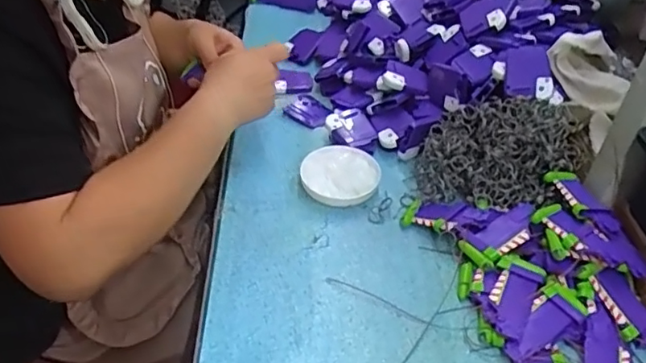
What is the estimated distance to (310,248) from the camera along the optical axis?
1.947 feet

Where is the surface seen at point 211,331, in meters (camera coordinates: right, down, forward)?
(-0.100, 0.135, 0.515)

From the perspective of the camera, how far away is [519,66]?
25.41 inches

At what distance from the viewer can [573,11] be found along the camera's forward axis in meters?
0.740

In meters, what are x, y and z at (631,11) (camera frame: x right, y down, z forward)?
(0.442, -0.243, 0.795)

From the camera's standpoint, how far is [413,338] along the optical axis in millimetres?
514

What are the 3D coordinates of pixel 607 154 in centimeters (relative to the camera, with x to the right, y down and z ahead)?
(29.4, -2.7, 57.4)

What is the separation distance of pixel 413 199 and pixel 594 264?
0.652 ft

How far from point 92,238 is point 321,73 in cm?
42.1

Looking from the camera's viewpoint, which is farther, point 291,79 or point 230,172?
point 291,79

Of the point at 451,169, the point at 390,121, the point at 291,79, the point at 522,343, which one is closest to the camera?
the point at 522,343

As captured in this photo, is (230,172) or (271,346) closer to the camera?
(271,346)

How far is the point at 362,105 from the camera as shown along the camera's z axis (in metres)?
0.759

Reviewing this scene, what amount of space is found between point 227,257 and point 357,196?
0.511 feet

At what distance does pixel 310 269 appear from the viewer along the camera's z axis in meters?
0.572

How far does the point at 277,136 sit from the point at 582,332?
1.365 ft

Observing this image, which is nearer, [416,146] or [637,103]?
[637,103]

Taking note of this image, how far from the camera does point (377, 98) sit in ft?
2.456

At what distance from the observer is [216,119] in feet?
1.948

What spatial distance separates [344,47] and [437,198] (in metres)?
0.302

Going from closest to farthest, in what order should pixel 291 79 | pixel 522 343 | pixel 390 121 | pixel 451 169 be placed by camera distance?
pixel 522 343 < pixel 451 169 < pixel 390 121 < pixel 291 79

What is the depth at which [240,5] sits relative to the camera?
4.232ft

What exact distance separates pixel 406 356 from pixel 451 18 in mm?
469
